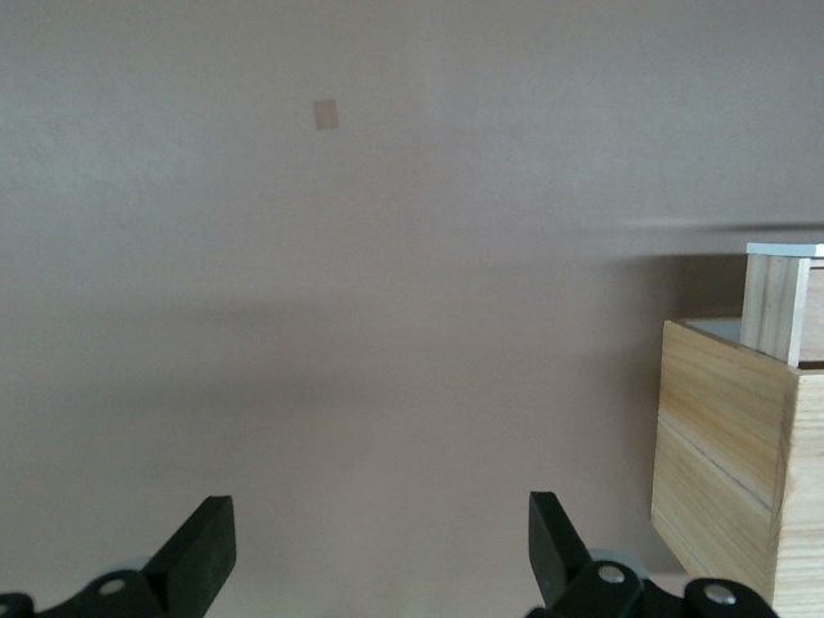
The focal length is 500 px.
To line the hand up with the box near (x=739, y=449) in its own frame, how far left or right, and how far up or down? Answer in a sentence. To line the gripper up with the box near (x=739, y=449) in its own frame, it should move 292 millimetres right and 79 millimetres down.
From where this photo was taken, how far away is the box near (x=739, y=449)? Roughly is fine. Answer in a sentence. From the lens, the box near (x=739, y=449) is about 432 millimetres away.
